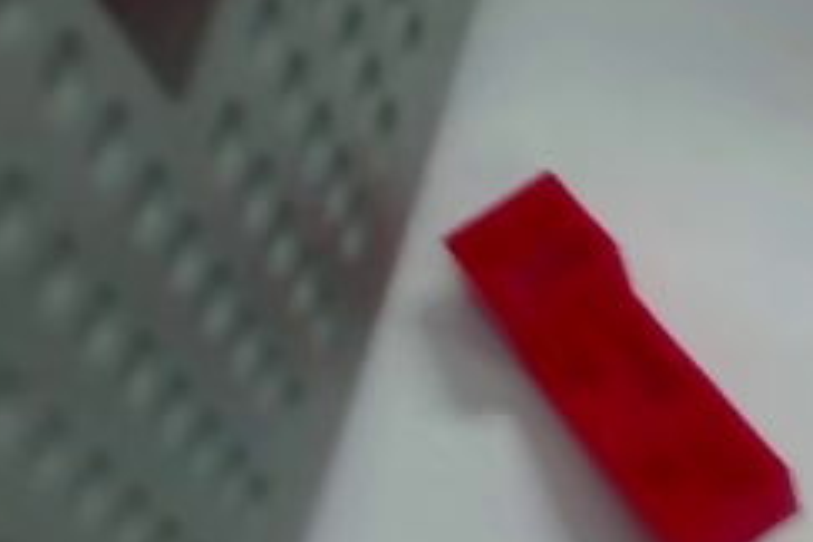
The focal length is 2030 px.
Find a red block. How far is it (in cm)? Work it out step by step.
Pixel: (664, 436)
Edge pixels: (562, 421), (671, 337)
Size in pixels = √((671 - 562)² + (421 - 337)²) = 138 px
Real size ≈ 1.6 cm
Depth = focal length × real size / size in pixels = 2030 × 1.6 / 138 = 23.5 cm
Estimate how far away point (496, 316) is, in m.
0.234
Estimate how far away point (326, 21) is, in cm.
18.4
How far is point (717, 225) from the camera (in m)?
0.246
